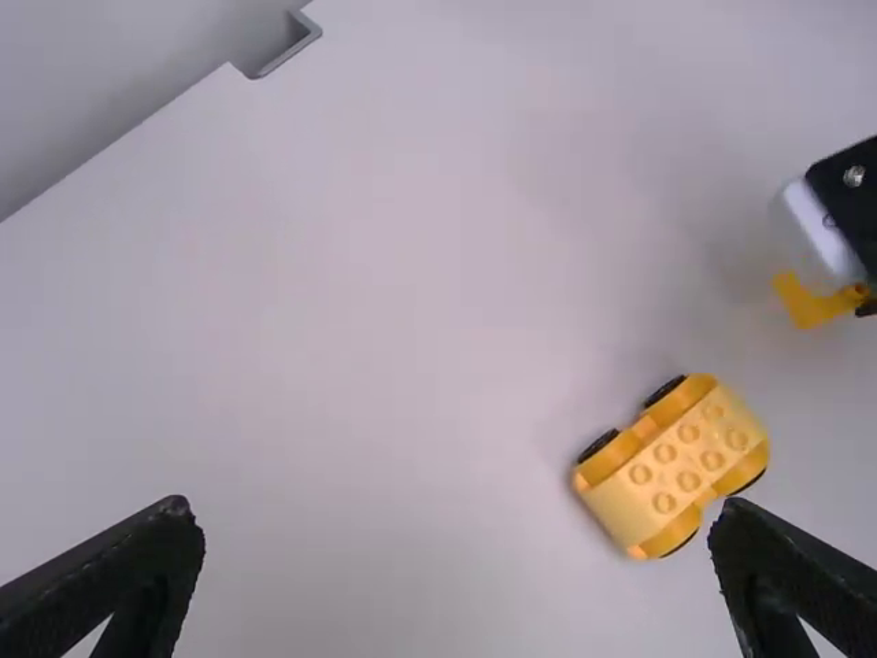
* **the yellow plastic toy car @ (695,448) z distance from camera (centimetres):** 25.2
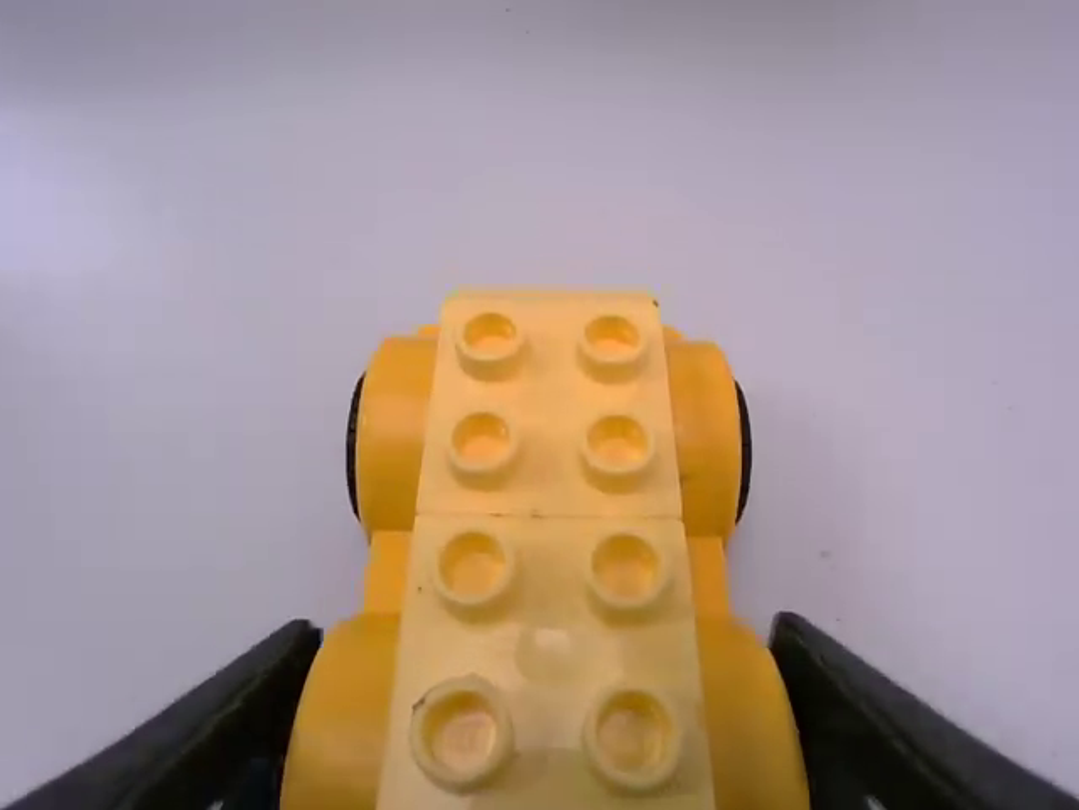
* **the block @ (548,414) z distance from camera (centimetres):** 8.5
